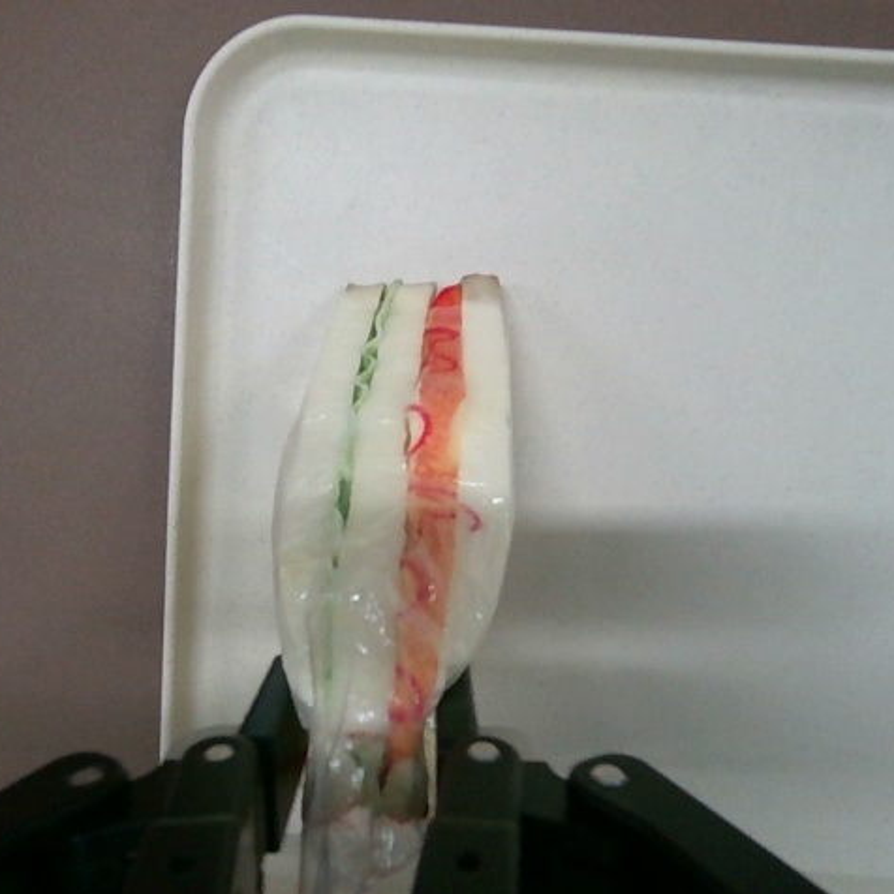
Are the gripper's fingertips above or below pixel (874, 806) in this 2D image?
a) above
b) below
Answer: a
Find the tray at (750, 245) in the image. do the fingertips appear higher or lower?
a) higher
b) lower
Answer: b
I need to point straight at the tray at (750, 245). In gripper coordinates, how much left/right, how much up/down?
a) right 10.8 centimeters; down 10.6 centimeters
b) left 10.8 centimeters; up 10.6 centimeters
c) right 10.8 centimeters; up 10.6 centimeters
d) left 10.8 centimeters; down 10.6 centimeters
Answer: c
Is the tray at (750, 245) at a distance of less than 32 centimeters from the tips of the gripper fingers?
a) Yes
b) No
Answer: a
